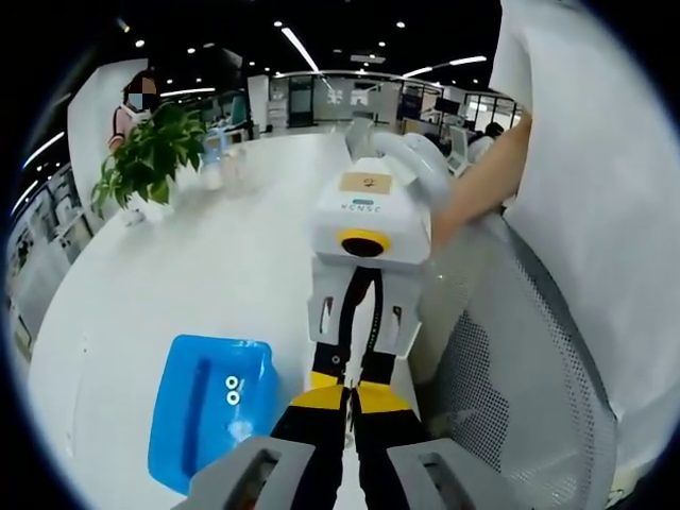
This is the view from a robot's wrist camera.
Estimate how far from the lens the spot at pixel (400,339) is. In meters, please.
0.148
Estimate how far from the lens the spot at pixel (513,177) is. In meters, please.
0.186
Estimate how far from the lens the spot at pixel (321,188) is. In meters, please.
0.580
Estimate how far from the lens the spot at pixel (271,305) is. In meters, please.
0.293
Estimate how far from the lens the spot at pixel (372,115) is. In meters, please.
4.398
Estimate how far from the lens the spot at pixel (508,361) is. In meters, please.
0.178
